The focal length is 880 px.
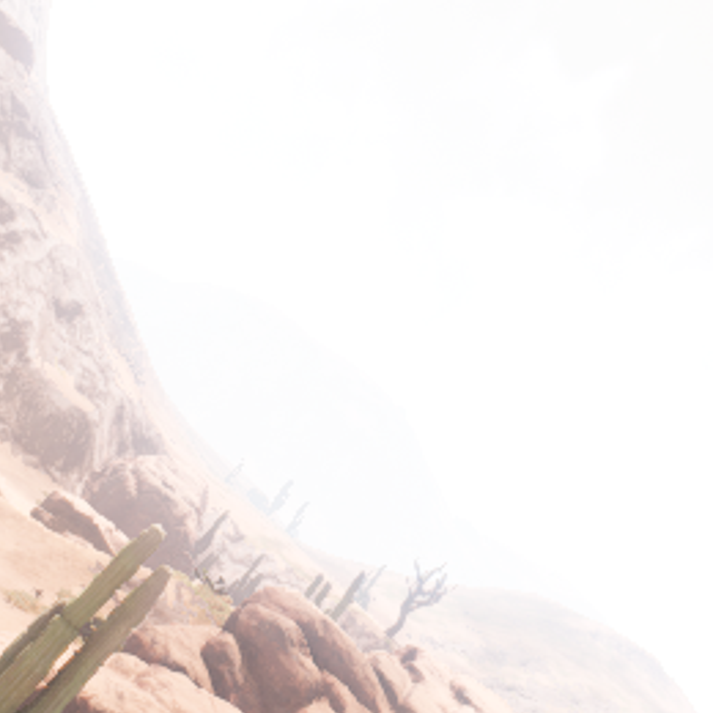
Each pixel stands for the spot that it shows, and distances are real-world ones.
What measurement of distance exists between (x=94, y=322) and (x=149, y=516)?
590 inches

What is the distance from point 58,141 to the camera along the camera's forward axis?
72.0m

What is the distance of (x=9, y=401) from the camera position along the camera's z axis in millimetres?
43804

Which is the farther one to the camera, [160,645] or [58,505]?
[58,505]

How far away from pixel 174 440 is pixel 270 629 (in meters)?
50.5

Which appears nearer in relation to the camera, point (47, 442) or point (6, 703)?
point (6, 703)

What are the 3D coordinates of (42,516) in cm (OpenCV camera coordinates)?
(-1081, 515, 3335)

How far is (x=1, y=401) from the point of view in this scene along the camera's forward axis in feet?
142

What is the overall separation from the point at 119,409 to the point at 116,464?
7453mm

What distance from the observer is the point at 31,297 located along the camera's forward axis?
47.2 m

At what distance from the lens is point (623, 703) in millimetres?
75690

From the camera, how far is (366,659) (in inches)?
911

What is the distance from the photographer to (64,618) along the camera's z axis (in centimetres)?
961

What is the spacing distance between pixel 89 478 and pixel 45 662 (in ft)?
137

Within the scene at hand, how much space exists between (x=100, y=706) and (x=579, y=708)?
210 feet

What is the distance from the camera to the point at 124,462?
5049 centimetres

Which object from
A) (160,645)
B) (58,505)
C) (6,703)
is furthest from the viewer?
(58,505)

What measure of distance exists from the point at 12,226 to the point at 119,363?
15.8 meters

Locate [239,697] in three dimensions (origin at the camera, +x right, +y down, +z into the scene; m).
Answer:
(-2.41, 7.13, 21.11)

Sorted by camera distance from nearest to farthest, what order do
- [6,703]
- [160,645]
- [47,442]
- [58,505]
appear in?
1. [6,703]
2. [160,645]
3. [58,505]
4. [47,442]

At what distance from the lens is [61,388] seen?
47.4 metres

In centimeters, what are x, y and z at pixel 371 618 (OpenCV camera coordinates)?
(146, 1792, 6760)
